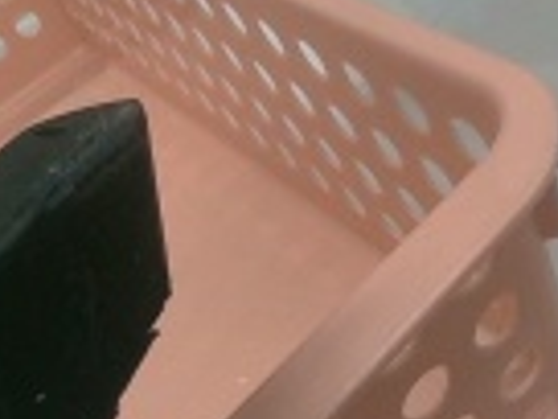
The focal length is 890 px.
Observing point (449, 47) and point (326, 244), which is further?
point (326, 244)

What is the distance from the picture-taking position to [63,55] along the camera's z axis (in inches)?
13.88

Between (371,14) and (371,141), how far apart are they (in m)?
0.034

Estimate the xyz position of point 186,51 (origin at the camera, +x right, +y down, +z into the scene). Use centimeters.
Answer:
(-2.3, -4.2, 24.5)

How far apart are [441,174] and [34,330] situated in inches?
3.59

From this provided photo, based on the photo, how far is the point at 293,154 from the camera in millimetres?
227

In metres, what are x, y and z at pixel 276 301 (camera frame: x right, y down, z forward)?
(0.000, 0.023, 0.229)

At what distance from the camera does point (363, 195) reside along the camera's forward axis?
200mm

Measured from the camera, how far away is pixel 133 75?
332 millimetres

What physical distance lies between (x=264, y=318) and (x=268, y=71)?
0.063m

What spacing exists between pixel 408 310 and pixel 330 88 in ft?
0.252

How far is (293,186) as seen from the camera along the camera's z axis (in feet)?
0.825

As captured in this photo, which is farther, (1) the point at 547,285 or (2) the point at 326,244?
(2) the point at 326,244

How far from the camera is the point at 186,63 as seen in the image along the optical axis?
0.254m

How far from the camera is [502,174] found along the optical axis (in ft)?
0.361

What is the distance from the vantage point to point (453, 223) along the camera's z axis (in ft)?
0.357

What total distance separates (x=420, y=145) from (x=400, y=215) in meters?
0.038

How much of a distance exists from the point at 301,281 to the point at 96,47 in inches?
6.28

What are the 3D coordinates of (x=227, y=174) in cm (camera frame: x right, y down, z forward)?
(-1.4, -1.0, 27.2)

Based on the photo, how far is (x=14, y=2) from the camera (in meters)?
0.341
